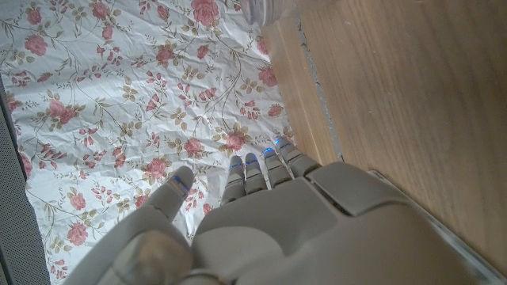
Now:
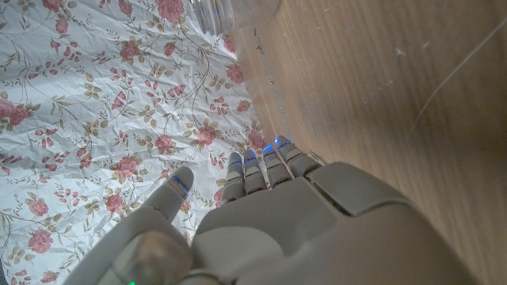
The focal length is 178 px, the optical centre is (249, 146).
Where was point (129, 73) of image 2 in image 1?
[163, 76]
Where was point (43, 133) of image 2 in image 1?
[86, 132]
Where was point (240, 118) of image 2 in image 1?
[271, 123]
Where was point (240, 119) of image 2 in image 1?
[271, 125]
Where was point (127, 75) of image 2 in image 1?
[162, 78]
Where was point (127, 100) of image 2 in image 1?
[160, 103]
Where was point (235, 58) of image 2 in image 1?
[268, 61]
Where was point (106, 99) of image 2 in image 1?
[141, 101]
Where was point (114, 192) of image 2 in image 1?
[144, 193]
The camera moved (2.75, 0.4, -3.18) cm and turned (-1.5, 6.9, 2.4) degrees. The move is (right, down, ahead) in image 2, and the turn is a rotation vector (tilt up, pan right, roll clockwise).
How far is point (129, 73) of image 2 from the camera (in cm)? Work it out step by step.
Match in image 1: (163, 76)
Lens distortion: small, but non-square pixels can throw off triangulation
Estimated depth ≈ 52.4 cm
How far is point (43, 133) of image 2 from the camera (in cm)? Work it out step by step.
Match in image 1: (86, 132)
Lens distortion: small
Corrected for the turn = (86, 132) rotated by (1.5, -6.9, -2.4) degrees = (40, 133)
Disparity in x = 40 − 43 = -3 px, too small to triangulate
Estimated depth ≈ 50.1 cm
